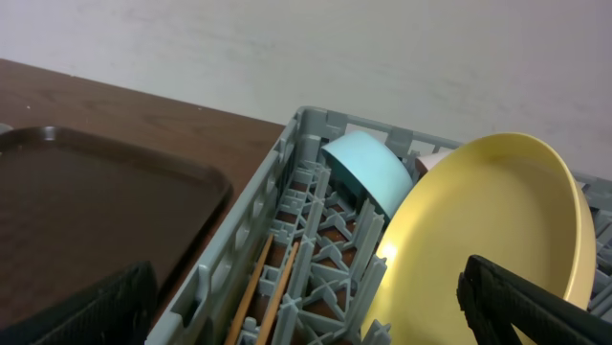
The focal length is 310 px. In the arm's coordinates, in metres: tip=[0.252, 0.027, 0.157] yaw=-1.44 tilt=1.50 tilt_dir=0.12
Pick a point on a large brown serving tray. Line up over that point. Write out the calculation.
Large brown serving tray: pixel (86, 200)
Spot straight below the gripper: below the picture
Gap right in the picture ≈ -0.219 m
Gap up in the picture ≈ 0.212 m
Picture right, in the arm's axes = (cos(yaw), sin(yaw)) = (cos(-1.44), sin(-1.44)) = (0.130, -0.991)
Picture up, in the arm's axes = (-sin(yaw), cos(yaw)) = (0.991, 0.130)
Move = gap right · picture right + gap up · picture up = -0.219 · (0.130, -0.991) + 0.212 · (0.991, 0.130) = (0.182, 0.245) m
Target = tip + move = (0.252, 0.027) + (0.182, 0.245) = (0.434, 0.272) m
Distance to move = √(0.182² + 0.245²) = 0.305 m
Lined up to begin with (within 0.02 m)? 0.305 ≥ 0.02, so no
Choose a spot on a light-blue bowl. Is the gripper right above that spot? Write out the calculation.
Light-blue bowl: pixel (363, 172)
Spot straight below the gripper: below the picture
Gap right in the picture ≈ 0.068 m
Gap up in the picture ≈ 0.202 m
Picture right, in the arm's axes = (cos(yaw), sin(yaw)) = (cos(-1.44), sin(-1.44)) = (0.130, -0.991)
Picture up, in the arm's axes = (-sin(yaw), cos(yaw)) = (0.991, 0.130)
Move = gap right · picture right + gap up · picture up = 0.068 · (0.130, -0.991) + 0.202 · (0.991, 0.130) = (0.209, -0.041) m
Target = tip + move = (0.252, 0.027) + (0.209, -0.041) = (0.461, -0.014) m
Distance to move = √(0.209² + (-0.041)²) = 0.213 m
Lined up (within 0.02 m)? 0.213 ≥ 0.02, so no
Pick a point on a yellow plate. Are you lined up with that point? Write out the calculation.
Yellow plate: pixel (478, 230)
Spot straight below the gripper: below the picture
Gap right in the picture ≈ 0.137 m
Gap up in the picture ≈ 0.111 m
Picture right, in the arm's axes = (cos(yaw), sin(yaw)) = (cos(-1.44), sin(-1.44)) = (0.130, -0.991)
Picture up, in the arm's axes = (-sin(yaw), cos(yaw)) = (0.991, 0.130)
Move = gap right · picture right + gap up · picture up = 0.137 · (0.130, -0.991) + 0.111 · (0.991, 0.130) = (0.128, -0.121) m
Target = tip + move = (0.252, 0.027) + (0.128, -0.121) = (0.380, -0.094) m
Distance to move = √(0.128² + (-0.121)²) = 0.176 m
Lined up (within 0.02 m)? 0.176 ≥ 0.02, so no
